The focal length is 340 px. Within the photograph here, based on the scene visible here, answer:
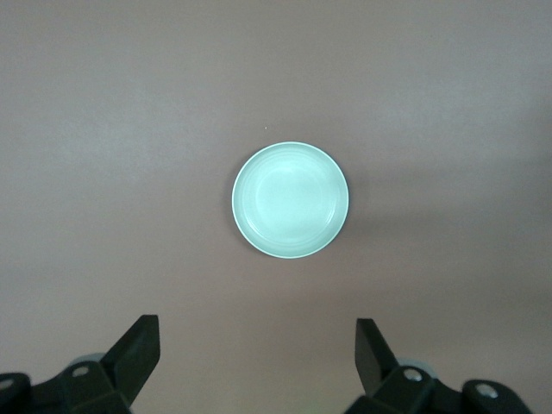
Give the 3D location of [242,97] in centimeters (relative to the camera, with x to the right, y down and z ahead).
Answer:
(-5.5, -17.6, 51.3)

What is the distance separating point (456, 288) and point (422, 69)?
35.7 cm

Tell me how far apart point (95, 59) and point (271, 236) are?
38.2 centimetres

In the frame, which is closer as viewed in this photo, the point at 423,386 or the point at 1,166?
the point at 423,386

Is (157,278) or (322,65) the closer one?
(322,65)

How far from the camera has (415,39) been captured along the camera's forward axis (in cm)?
49.8

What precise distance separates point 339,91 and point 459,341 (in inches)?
18.35

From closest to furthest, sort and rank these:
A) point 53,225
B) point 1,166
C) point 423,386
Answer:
point 423,386 → point 1,166 → point 53,225

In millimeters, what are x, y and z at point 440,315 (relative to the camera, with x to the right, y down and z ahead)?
(274, 176, 564)

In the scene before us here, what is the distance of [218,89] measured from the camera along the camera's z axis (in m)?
0.511

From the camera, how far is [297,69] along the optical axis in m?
0.506

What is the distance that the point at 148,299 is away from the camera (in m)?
0.562

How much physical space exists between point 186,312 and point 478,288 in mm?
492

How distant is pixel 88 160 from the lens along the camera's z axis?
529 mm

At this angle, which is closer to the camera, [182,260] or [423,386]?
[423,386]

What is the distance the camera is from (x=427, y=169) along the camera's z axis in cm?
52.5

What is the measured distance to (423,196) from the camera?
20.95 inches

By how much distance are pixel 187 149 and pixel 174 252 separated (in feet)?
0.554

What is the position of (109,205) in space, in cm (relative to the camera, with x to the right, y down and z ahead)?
(-27.3, -0.9, 54.0)

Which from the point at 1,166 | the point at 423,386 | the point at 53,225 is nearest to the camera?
the point at 423,386

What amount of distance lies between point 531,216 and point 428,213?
169mm

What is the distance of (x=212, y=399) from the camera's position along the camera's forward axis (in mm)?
587

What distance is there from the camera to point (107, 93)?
1.683ft
